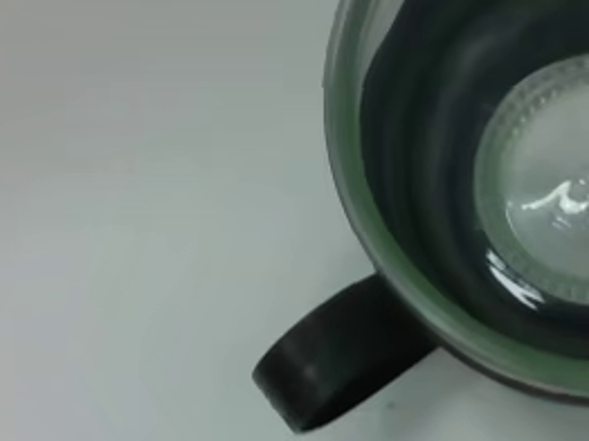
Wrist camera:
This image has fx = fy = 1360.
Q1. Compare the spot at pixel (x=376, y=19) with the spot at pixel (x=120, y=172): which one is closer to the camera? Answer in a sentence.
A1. That would be the spot at pixel (x=376, y=19).

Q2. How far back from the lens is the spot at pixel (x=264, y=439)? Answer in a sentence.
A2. It's roughly 22.0 cm from the lens.

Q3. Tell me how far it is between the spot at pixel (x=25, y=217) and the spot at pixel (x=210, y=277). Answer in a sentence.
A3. They're about 3.3 cm apart.

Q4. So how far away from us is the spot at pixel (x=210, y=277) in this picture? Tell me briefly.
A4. Approximately 22.7 cm.

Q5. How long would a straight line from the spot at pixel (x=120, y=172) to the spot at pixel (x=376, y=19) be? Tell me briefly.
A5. Around 6.4 cm.

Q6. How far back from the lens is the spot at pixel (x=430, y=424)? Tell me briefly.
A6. Close to 21.7 cm.

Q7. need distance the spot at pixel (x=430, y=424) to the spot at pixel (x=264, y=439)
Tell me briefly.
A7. Just about 2.7 cm.

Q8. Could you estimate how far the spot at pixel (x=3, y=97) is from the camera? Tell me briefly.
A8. Estimated at 23.8 cm.

